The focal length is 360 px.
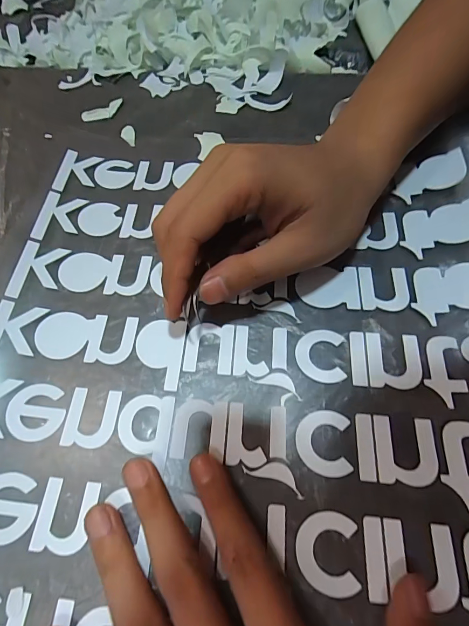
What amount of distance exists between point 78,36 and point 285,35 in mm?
209

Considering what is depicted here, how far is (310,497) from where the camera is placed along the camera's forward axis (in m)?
0.169

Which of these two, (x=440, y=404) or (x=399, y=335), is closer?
(x=440, y=404)

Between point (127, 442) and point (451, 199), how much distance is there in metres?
0.251

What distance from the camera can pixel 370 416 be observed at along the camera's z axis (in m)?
0.188

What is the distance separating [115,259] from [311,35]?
305mm

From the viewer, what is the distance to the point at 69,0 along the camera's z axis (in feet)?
1.393

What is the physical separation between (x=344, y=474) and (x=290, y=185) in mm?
142

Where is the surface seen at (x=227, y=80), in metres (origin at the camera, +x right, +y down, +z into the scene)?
(-0.009, -0.210, 0.337)

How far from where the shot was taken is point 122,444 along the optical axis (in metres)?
0.178

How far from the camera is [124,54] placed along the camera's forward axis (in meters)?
0.346

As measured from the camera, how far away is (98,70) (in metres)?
0.348

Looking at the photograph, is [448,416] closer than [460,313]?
Yes

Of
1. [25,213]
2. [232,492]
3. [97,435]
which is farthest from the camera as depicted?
[25,213]

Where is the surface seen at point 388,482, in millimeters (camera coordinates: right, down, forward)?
(72, 82, 173)

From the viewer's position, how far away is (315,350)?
207 millimetres

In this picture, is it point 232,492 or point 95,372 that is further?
point 95,372

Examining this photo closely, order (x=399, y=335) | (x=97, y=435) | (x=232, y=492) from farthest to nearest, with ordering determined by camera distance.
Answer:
(x=399, y=335) → (x=97, y=435) → (x=232, y=492)

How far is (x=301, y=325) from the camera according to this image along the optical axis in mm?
214

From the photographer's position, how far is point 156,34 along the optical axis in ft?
1.129

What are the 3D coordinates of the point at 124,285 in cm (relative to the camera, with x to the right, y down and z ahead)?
(-7.2, -1.6, 22.7)

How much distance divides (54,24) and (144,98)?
169 millimetres

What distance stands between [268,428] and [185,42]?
0.365 m
